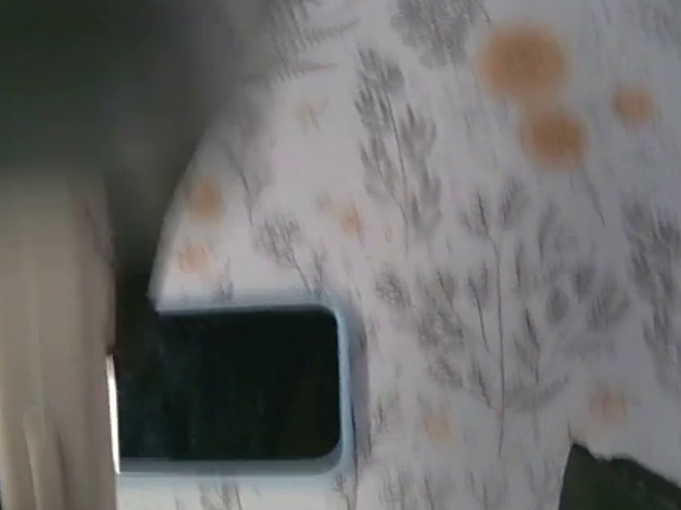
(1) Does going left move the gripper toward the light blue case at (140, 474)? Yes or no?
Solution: yes
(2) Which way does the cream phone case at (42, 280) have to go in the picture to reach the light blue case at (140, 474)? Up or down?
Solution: down
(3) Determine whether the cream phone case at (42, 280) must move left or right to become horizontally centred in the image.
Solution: right
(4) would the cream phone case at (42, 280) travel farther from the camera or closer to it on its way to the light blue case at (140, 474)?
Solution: farther
